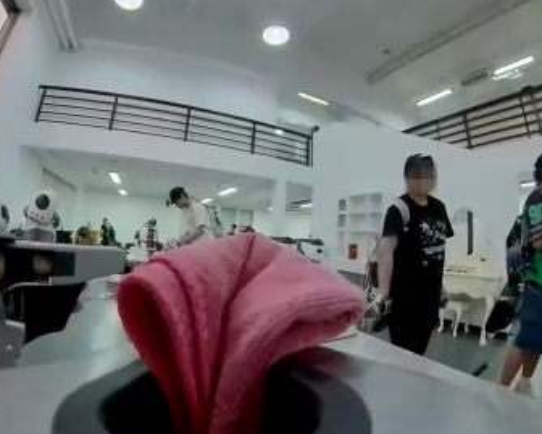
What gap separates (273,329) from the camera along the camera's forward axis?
0.224 feet

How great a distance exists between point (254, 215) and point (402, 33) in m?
5.445

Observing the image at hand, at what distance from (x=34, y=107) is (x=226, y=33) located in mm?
4178

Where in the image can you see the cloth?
[226,334]

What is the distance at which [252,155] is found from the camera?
198.65 inches

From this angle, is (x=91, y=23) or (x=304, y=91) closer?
(x=91, y=23)

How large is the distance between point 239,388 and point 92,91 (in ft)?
18.134

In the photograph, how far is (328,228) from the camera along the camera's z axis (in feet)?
15.658

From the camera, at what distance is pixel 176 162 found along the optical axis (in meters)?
4.366

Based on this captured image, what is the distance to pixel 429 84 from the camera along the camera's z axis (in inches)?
217.34

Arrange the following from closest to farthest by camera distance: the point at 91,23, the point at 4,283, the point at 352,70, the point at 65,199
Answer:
the point at 4,283, the point at 91,23, the point at 65,199, the point at 352,70

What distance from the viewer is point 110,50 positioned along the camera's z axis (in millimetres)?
3825

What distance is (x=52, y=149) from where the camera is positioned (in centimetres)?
331.3

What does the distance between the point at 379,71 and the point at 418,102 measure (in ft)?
4.244

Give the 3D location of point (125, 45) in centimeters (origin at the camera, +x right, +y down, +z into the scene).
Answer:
(-297.1, -373.6, 395.3)

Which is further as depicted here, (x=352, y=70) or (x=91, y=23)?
(x=352, y=70)

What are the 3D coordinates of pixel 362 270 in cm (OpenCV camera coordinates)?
(147.5, 84.5, 388.8)

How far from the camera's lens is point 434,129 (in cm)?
476.4
